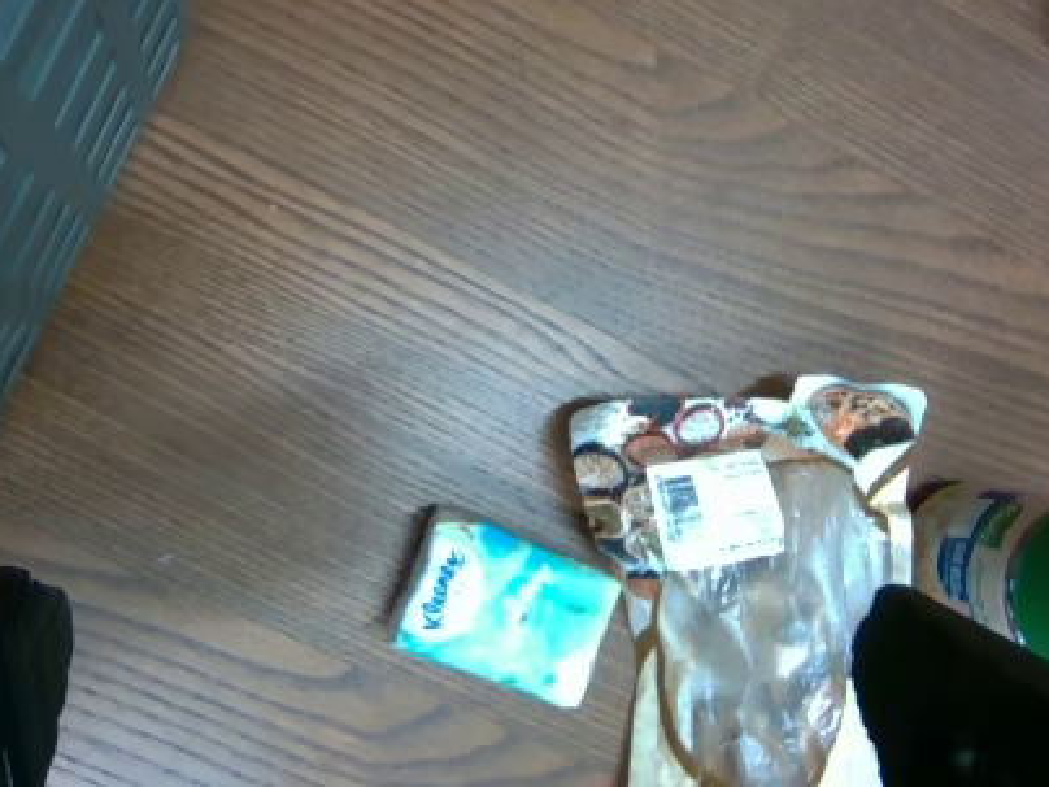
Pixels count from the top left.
Input: To grasp the glossy teal tissue pack, what opening width is needed? Reply in plain English.
Output: The glossy teal tissue pack is roughly 2.0 inches across.
Input: How long is the glossy teal tissue pack at its longest point? Reply in plain English.
Output: End to end, the glossy teal tissue pack spans about 2.9 inches.
